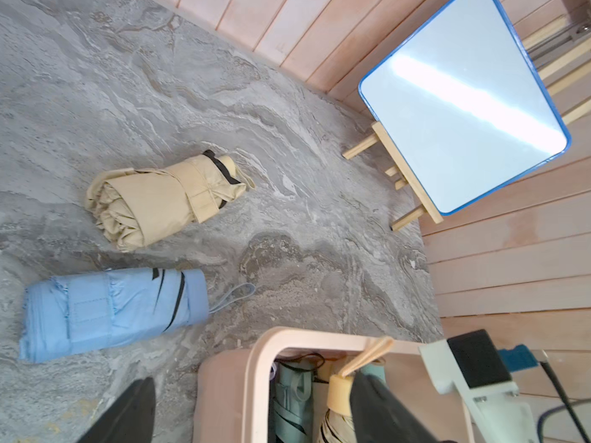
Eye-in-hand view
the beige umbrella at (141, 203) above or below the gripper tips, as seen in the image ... above
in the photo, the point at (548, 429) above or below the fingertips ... below
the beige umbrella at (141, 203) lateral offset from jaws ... 10 centimetres left
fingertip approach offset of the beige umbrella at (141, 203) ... 17 centimetres
